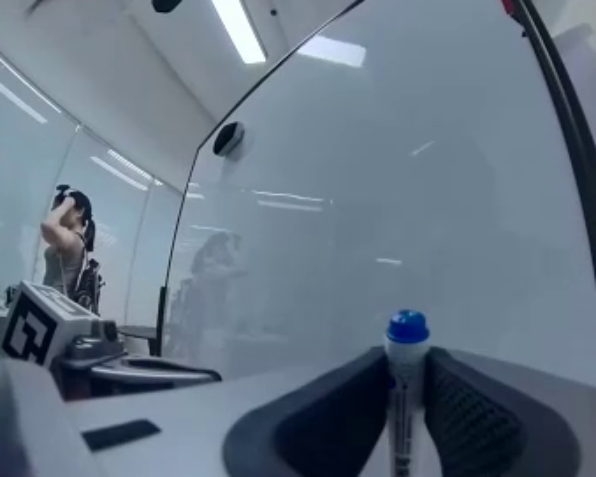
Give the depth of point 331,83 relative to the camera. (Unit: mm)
408 mm
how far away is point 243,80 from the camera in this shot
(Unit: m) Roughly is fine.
2.94 m
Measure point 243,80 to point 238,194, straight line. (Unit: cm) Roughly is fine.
295 cm
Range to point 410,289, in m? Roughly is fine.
0.21 m
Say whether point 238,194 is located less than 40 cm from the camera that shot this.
no
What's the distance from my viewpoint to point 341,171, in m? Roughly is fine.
0.32 m
